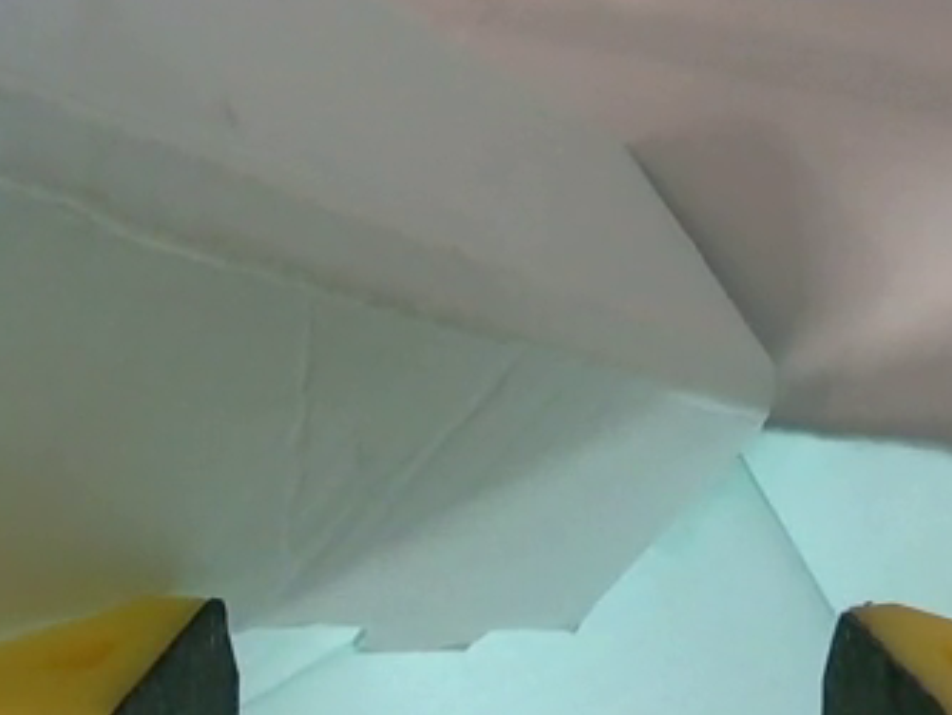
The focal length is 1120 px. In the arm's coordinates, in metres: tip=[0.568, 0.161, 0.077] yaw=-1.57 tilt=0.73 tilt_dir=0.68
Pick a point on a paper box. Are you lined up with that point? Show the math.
Paper box: pixel (78, 260)
Going straight down, the gripper lands at: (748, 547)
Gap right in the image ≈ -0.008 m
Gap up in the image ≈ 0.031 m
Image right, in the arm's axes = (cos(yaw), sin(yaw)) = (cos(-1.57), sin(-1.57)) = (0.001, -1.000)
Image up, in the arm's axes = (-sin(yaw), cos(yaw)) = (1.000, 0.001)
Move = gap right * image right + gap up * image up = -0.008 * (0.001, -1.000) + 0.031 * (1.000, 0.001) = (0.031, 0.008) m
New position = tip + move = (0.568, 0.161) + (0.031, 0.008) = (0.599, 0.169) m
Distance to move = sqrt(0.031^2 + 0.008^2) = 0.032 m
Lined up (within 0.02 m)? 0.032 >= 0.02, so no
